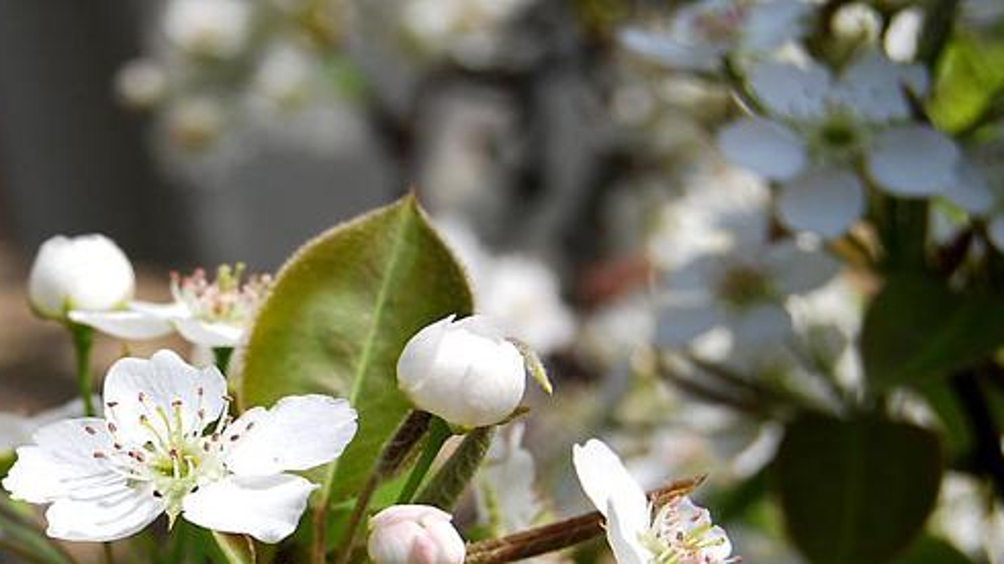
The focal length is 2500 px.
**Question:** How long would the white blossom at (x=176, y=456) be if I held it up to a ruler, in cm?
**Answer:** around 3.3 cm

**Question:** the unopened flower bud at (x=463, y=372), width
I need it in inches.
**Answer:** around 0.5 in

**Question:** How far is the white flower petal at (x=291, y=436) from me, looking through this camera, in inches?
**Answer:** around 9.3 in

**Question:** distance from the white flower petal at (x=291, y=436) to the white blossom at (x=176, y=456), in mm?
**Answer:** around 11 mm

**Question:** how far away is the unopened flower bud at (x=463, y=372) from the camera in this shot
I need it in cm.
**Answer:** around 23.0 cm

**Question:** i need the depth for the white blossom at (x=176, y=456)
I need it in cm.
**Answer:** around 23.9 cm

